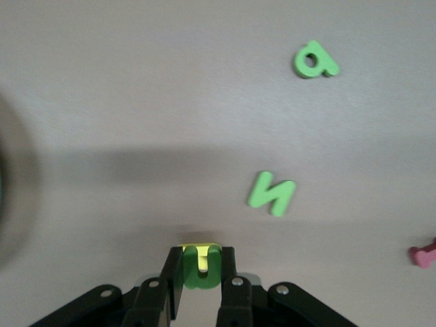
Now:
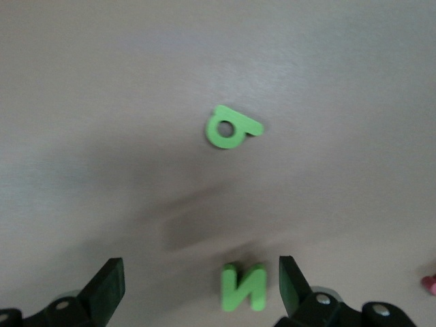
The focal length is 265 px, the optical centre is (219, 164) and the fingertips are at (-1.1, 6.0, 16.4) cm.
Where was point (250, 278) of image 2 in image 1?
[282, 186]
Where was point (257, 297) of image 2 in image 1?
[280, 204]
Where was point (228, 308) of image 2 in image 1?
[254, 204]
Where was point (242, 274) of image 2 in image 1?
[275, 181]
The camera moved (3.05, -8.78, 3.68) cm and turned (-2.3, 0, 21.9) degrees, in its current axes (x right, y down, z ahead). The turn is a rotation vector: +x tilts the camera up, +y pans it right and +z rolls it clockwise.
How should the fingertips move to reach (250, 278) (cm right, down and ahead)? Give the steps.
Match in image 1: (282, 186)
Lens distortion: small
With the camera's turn undone = (282, 186) rotated by (2.3, 0, -21.9) degrees = (284, 151)
Parallax in y = 151 − 278 = -127 px
Pixels from centre = 151 − 164 = -13 px
Depth = (focal length × move down − pixels from centre × move ahead) ÷ parallax = (265 × (-8.78) − (-13) × 3.68) ÷ (-127) = (-2326.7 − (-47.84)) ÷ (-127) = -2278.86 ÷ (-127) = 17.9 cm
Right of the camera = (x − centre x) × depth ÷ focal length = (250 − 219) × 17.9 ÷ 265 = 2.1 cm
Down from the camera = (y − centre y) × depth ÷ focal length = (278 − 164) × 17.9 ÷ 265 = 7.7 cm
Offset = (right, down, depth) − fingertips = (2.1, 7.7, 17.9) − (-1.1, 6.0, 16.4) = (3.2, 1.7, 1.5) cm
Between the fingers? no
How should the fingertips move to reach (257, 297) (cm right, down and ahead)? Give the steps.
Match in image 1: (280, 204)
Lens distortion: small
With the camera's turn undone = (280, 204) rotated by (2.3, 0, -21.9) degrees = (288, 168)
Parallax in y = 168 − 297 = -129 px
Pixels from centre = 168 − 164 = 4 px
Depth = (focal length × move down − pixels from centre × move ahead) ÷ parallax = (265 × (-8.78) − 4 × 3.68) ÷ (-129) = (-2326.7 − 14.72) ÷ (-129) = -2341.42 ÷ (-129) = 18.2 cm
Right of the camera = (x − centre x) × depth ÷ focal length = (257 − 219) × 18.2 ÷ 265 = 2.6 cm
Down from the camera = (y − centre y) × depth ÷ focal length = (297 − 164) × 18.2 ÷ 265 = 9.1 cm
Offset = (right, down, depth) − fingertips = (2.6, 9.1, 18.2) − (-1.1, 6.0, 16.4) = (3.7, 3.1, 1.8) cm
Between the fingers? no
